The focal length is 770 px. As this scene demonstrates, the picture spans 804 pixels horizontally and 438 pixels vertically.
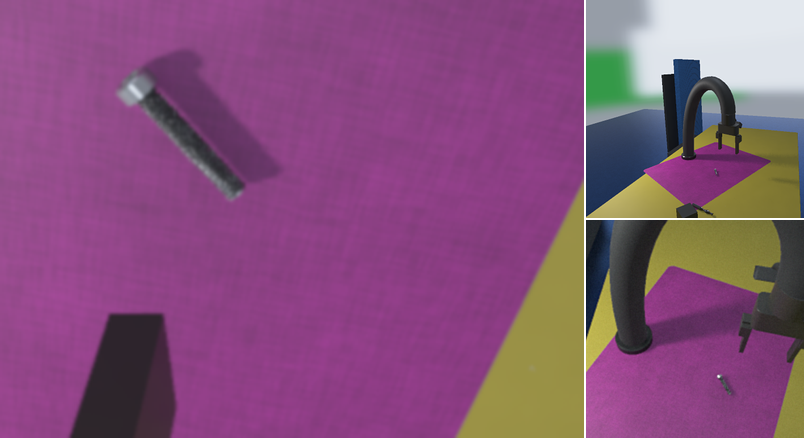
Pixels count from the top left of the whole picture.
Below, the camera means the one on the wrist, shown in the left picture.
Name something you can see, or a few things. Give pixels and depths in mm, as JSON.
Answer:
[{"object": "bolt", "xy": [178, 129], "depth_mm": 239}]

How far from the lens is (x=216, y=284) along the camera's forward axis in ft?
0.930

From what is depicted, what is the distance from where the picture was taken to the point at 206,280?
0.928 ft

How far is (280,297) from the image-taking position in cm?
28.5

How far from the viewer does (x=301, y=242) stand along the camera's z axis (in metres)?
0.271

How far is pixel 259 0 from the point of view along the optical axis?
224 mm

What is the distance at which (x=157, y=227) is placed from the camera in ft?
0.888

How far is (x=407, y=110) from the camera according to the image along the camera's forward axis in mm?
241

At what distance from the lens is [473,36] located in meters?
0.226
